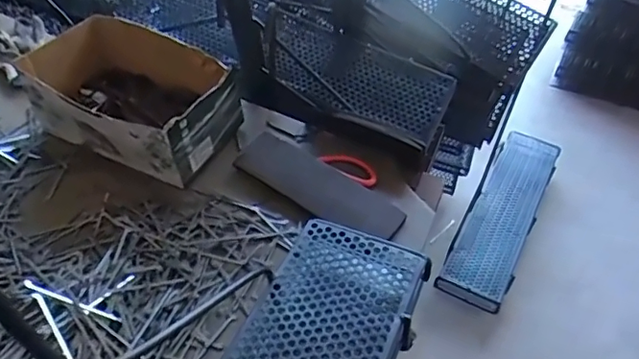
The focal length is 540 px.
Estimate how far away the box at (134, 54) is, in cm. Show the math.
Opposite edges: (20, 55), (225, 142)
Actual size ≈ 34.2 cm
Size in pixels = sqrt((225 - 20)^2 + (142 - 55)^2) = 223 px
Depth = focal length * actual size / size in pixels = 540 * 34.2 / 223 = 82.8 cm
